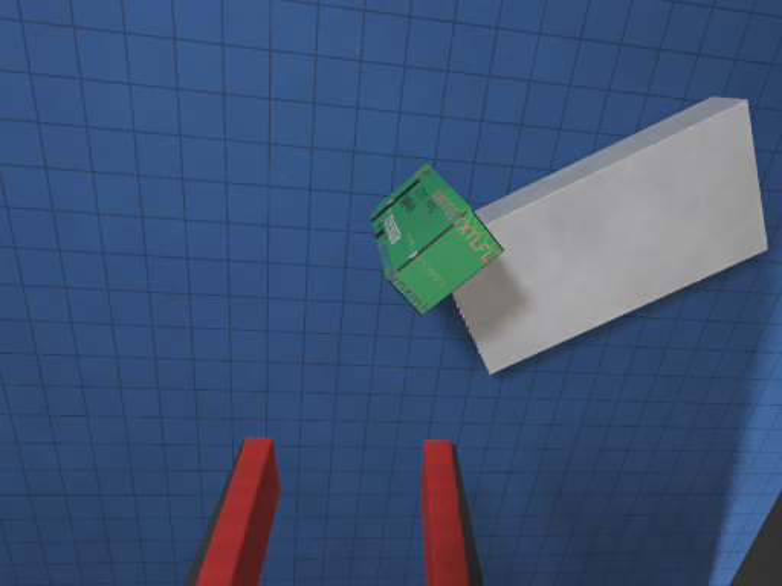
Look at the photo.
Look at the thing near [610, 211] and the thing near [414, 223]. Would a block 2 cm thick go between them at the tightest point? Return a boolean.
False
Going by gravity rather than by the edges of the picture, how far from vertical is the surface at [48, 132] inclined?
90 deg
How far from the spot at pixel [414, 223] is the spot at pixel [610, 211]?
13 cm
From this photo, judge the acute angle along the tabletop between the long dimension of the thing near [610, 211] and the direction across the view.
25 deg
